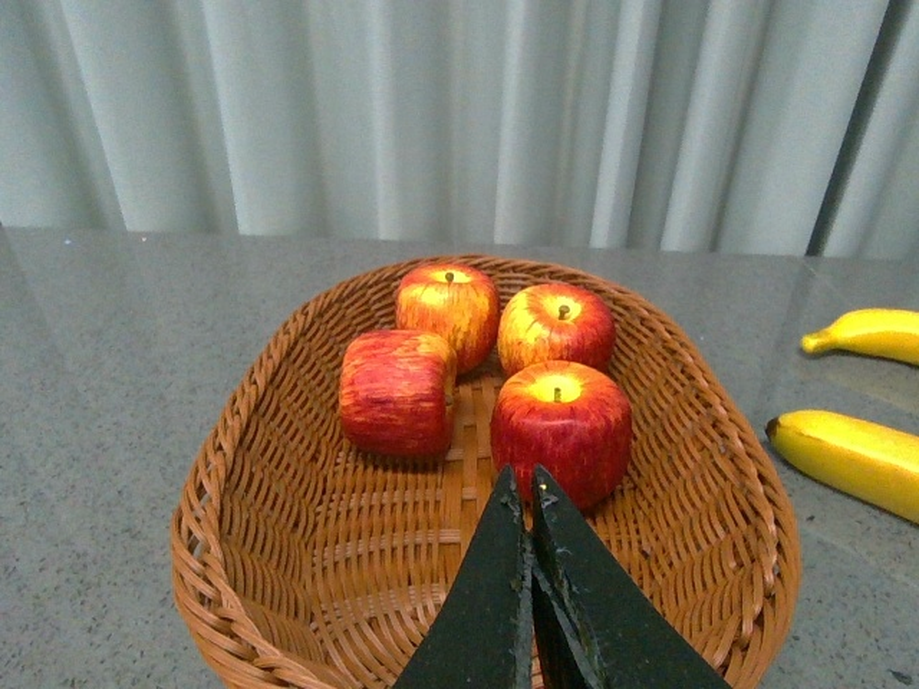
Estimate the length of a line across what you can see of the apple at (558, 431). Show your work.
Real span: about 6.4 cm
Endpoints: (492, 421), (631, 443)
Apparent span = sqrt((631 - 492)^2 + (443 - 421)^2) = 141 px
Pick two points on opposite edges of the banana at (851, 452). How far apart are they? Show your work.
Real span: about 3.9 cm
Endpoints: (836, 487), (865, 421)
Apparent span = sqrt((865 - 836)^2 + (487 - 421)^2) = 72 px
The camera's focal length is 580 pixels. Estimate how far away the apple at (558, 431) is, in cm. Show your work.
Distance from the camera = focal length * real span / apparent span = 580 * 6.4 / 141 = 26.3 cm
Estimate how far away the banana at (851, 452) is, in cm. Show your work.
Distance from the camera = focal length * real span / apparent span = 580 * 3.9 / 72 = 31.4 cm
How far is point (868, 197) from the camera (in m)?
0.60
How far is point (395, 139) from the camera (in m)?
0.60
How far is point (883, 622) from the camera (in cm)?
25.0
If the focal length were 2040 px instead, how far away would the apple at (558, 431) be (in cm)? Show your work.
Distance from the camera = focal length * real span / apparent span = 2040 * 6.4 / 141 = 92.6 cm
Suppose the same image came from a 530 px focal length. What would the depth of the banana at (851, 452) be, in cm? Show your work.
Distance from the camera = focal length * real span / apparent span = 530 * 3.9 / 72 = 28.7 cm
